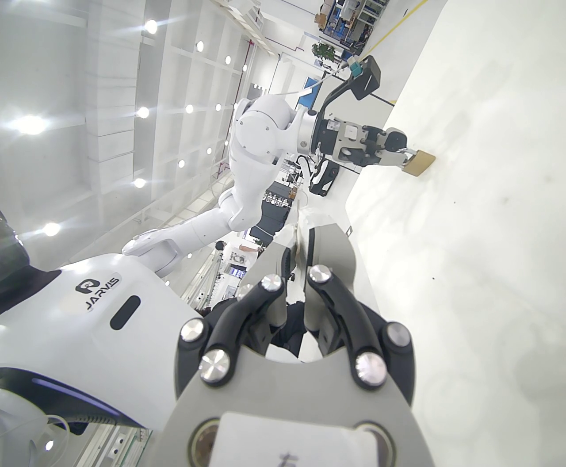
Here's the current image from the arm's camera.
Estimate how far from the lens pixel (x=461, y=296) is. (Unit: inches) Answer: 8.8 in
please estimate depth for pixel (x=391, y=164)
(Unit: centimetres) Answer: 36.1 cm
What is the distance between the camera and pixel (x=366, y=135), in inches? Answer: 13.8 in
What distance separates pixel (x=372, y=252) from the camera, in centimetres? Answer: 43.9 cm
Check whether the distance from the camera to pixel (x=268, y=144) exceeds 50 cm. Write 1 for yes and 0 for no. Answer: 0
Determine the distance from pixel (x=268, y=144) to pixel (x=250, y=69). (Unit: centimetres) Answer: 660.0 cm
